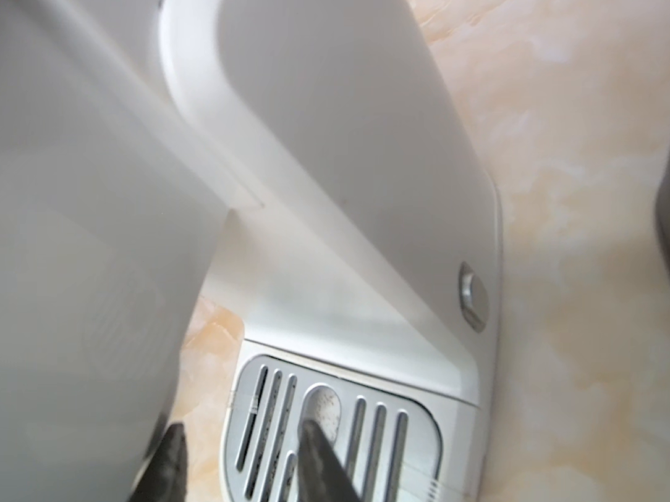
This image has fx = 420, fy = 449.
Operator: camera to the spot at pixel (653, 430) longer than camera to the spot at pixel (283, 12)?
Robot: Yep.
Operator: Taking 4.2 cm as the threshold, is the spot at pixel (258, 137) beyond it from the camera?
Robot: Yep.
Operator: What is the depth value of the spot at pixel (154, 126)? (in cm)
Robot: 7 cm.
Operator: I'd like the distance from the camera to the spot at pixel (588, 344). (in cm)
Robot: 19 cm.
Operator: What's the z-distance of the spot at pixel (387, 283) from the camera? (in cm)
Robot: 12 cm.
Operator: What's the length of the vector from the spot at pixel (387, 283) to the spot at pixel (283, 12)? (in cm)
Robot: 7 cm.
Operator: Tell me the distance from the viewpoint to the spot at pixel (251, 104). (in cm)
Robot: 6 cm.
